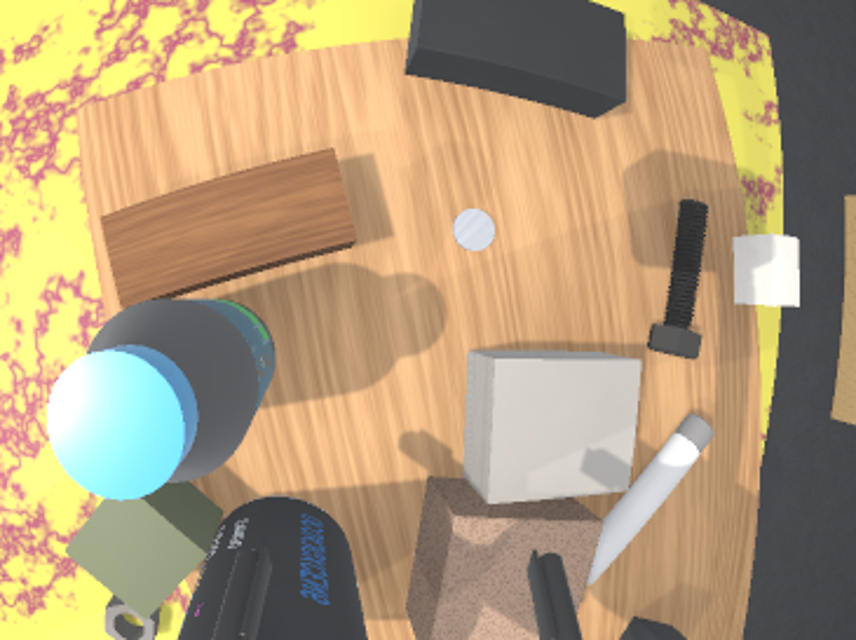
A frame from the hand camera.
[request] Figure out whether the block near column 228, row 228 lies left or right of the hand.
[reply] left
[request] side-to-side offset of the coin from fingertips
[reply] right by 31 mm
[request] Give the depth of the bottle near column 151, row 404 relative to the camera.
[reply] 94 mm
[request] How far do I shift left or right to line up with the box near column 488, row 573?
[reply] right by 35 mm
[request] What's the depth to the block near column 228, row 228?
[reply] 180 mm
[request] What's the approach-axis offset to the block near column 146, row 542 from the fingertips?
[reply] 31 mm
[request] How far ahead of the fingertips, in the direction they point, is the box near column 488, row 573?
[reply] 41 mm
